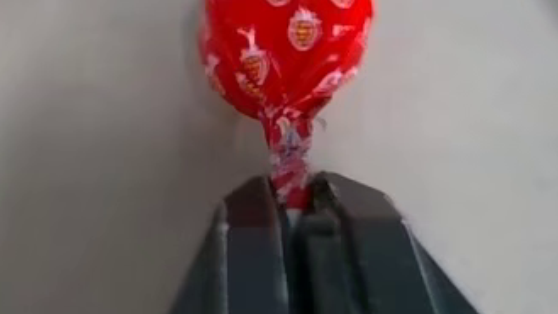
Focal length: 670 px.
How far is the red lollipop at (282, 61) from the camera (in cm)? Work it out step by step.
Physical span ≈ 2.3 cm
Opposite edges: (202, 29), (341, 85)
Span in the image = √((341 - 202)² + (85 - 29)²) = 150 px
Distance = focal length · physical span / span in the image = 670 · 2.3 / 150 = 10.3 cm
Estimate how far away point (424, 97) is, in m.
0.115
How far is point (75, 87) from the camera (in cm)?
11.4
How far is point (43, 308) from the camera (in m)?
0.097
